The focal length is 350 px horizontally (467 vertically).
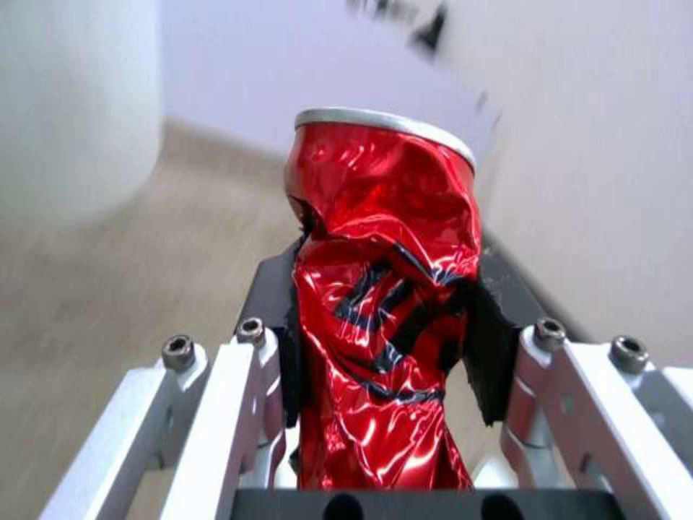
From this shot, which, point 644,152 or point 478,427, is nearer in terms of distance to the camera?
point 478,427

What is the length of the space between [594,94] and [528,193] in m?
0.350

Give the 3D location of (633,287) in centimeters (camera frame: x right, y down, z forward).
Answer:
(98.7, 7.1, 120.8)

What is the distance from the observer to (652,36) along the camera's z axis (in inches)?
46.68

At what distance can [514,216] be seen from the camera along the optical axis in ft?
4.556

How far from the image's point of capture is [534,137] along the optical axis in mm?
1490

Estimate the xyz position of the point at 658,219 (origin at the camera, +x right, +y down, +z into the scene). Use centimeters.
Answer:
(103.0, -10.1, 116.0)

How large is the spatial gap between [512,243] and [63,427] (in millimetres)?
1183

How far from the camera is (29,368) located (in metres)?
0.322

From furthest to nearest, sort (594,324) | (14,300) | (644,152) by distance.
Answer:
1. (644,152)
2. (594,324)
3. (14,300)

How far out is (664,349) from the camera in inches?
44.88

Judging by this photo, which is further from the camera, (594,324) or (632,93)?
(632,93)

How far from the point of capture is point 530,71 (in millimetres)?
1453

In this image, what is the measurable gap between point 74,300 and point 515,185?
159.3 centimetres

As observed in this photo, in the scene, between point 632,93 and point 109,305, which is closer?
point 109,305

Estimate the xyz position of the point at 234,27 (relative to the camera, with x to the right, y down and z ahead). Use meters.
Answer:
(-0.273, -0.425, 0.855)

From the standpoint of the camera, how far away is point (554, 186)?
1421 mm

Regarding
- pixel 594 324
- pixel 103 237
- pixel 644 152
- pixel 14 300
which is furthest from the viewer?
pixel 644 152

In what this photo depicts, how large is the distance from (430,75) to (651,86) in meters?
0.740

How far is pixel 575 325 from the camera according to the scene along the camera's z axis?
92.1cm

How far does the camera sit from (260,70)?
36.70 inches

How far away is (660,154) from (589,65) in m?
0.358

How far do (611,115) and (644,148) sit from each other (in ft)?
0.476
